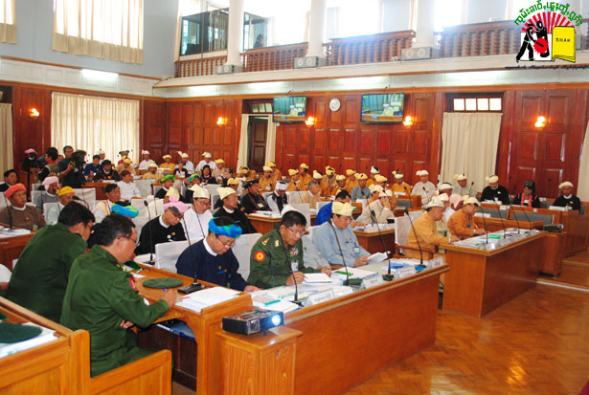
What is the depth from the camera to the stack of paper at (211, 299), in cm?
266.8
